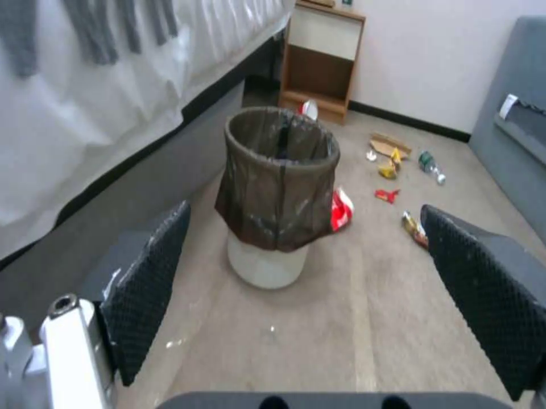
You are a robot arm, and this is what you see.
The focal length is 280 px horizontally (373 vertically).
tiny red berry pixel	no tiny red berry visible
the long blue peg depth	not in the image
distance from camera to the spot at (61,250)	48.7 cm
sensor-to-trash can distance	51.8 cm
